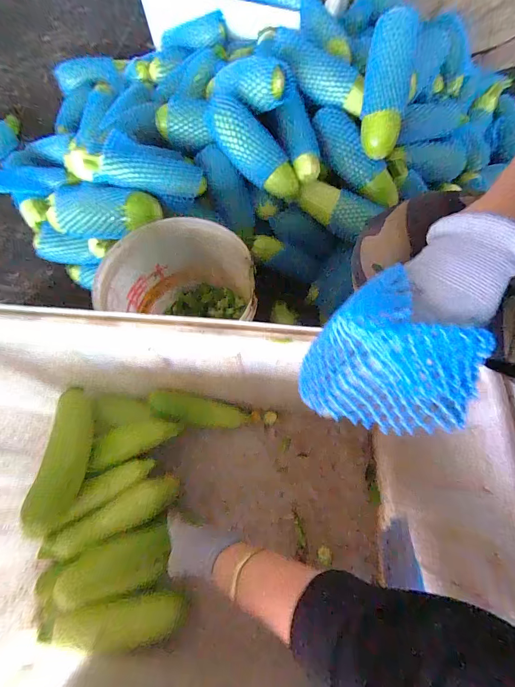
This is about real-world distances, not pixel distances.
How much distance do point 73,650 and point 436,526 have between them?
0.60 metres

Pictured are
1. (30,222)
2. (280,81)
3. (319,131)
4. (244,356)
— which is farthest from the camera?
(30,222)

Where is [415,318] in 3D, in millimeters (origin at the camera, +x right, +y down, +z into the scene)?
(103, -17, 219)

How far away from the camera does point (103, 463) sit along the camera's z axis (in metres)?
0.61

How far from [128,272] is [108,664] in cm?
61.6

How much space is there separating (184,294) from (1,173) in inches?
21.26

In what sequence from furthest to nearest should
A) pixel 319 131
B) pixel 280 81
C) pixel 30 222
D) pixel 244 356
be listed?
1. pixel 30 222
2. pixel 319 131
3. pixel 280 81
4. pixel 244 356

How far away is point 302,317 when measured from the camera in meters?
0.73

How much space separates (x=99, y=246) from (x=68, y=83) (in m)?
0.61

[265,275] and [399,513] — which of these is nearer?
[399,513]

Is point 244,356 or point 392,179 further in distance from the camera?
point 392,179

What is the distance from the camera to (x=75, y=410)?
24.75 inches

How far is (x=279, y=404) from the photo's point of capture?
715mm

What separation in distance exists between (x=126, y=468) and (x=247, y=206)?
21.20 inches

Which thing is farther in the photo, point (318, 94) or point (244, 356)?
point (318, 94)

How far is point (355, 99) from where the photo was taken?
62.5 centimetres

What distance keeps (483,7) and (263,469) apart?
1286 mm

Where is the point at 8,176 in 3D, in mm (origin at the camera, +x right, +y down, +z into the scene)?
(-585, -393, 790)

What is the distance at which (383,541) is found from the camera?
624 mm

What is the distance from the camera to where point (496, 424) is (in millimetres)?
364

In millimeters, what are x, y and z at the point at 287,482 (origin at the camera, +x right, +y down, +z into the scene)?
(60, 283, 683)

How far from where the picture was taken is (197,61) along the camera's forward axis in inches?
28.82

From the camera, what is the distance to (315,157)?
0.61m
